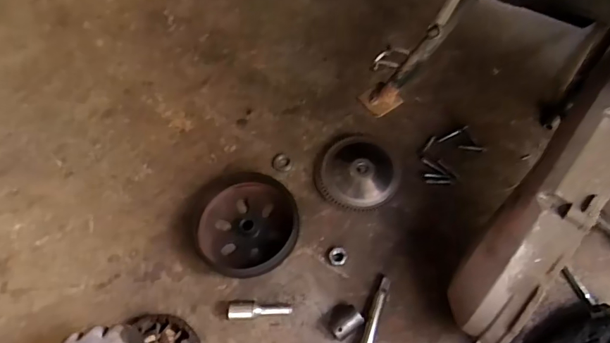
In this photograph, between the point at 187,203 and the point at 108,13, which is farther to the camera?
the point at 108,13

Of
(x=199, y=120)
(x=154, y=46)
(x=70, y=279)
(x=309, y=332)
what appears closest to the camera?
(x=309, y=332)

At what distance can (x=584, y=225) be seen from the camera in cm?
39.8

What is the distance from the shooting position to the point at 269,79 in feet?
2.522

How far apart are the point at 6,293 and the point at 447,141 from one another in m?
0.632

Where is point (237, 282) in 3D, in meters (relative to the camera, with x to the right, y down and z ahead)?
(-0.085, 0.143, 0.621)

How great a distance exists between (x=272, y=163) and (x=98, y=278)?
274 millimetres

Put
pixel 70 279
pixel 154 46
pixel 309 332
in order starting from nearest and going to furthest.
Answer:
1. pixel 309 332
2. pixel 70 279
3. pixel 154 46

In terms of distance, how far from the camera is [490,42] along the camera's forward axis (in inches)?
30.38

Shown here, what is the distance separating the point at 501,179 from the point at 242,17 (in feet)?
1.684

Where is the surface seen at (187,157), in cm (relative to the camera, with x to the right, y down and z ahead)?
(-17.0, -2.1, 71.2)

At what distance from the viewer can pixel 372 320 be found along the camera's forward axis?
56.6 cm

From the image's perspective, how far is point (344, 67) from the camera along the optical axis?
0.762 meters

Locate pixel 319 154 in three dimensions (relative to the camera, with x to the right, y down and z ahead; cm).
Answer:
(2.2, -2.5, 69.4)

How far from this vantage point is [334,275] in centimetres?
62.0

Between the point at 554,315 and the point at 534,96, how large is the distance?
350 mm

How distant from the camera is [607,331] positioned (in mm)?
515

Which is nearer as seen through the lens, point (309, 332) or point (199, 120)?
point (309, 332)

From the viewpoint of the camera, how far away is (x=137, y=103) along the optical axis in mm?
776

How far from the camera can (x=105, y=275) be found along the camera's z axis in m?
0.648

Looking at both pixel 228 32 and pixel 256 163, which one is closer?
pixel 256 163

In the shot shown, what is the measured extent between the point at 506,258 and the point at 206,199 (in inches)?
15.87

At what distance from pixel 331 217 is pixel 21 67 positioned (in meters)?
0.589
